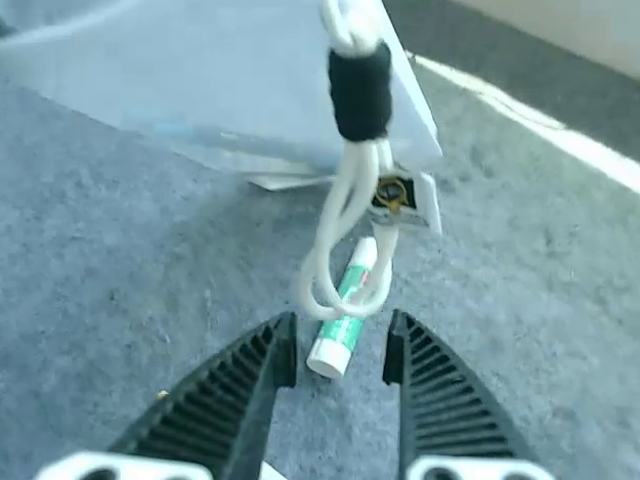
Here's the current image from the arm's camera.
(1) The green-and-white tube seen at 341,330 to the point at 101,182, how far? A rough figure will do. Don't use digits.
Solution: Twenty-one centimetres
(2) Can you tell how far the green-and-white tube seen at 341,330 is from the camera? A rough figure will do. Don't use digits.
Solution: Twenty-three centimetres
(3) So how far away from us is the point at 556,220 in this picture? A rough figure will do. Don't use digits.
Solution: Twenty-nine centimetres
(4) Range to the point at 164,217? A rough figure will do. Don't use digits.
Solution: Thirty-one centimetres
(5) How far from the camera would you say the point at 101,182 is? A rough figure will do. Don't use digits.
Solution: Thirty-three centimetres
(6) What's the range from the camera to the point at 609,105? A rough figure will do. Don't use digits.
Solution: Thirty-six centimetres
